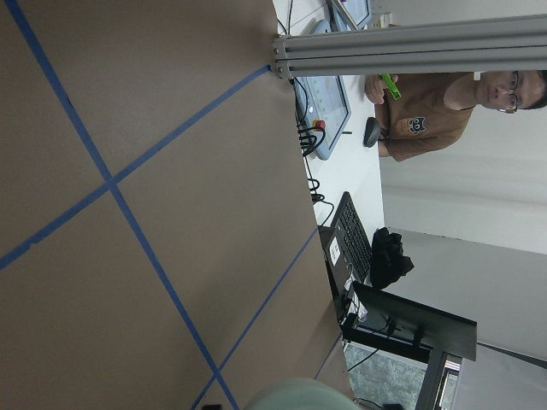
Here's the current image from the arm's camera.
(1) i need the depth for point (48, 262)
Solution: 40.0 centimeters
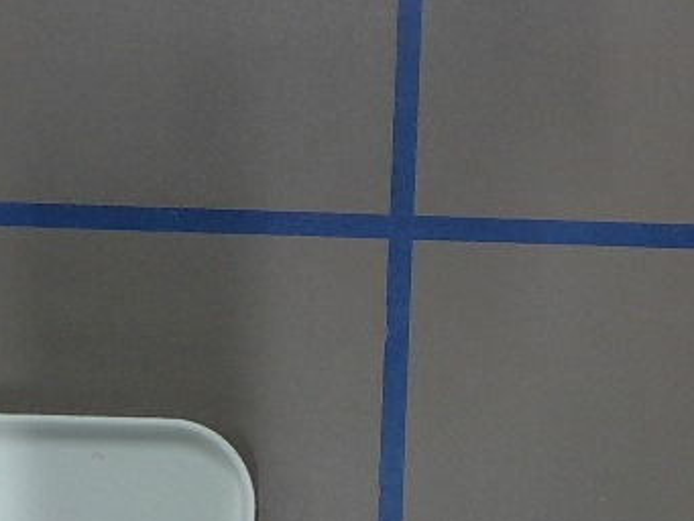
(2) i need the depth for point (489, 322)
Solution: 38.6 centimeters
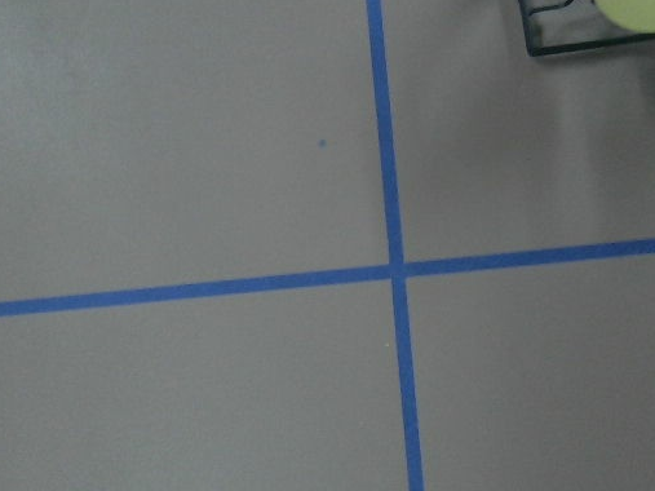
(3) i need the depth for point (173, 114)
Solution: 42.9 centimeters
